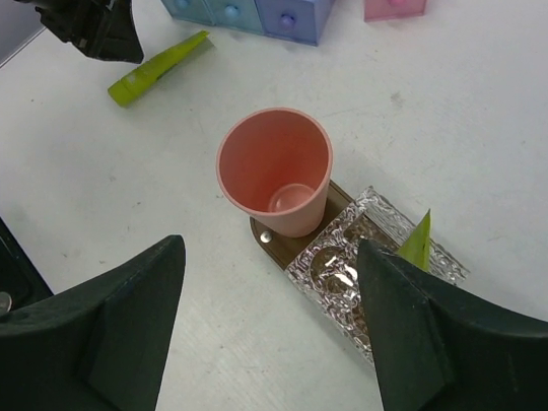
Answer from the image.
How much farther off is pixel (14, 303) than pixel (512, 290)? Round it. approx. 8 centimetres
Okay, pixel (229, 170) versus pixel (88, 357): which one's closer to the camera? pixel (88, 357)
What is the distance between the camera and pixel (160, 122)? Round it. approx. 51 centimetres
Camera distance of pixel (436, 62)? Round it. approx. 46 centimetres
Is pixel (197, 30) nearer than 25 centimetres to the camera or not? no
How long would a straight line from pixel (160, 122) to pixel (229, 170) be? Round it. approx. 23 centimetres
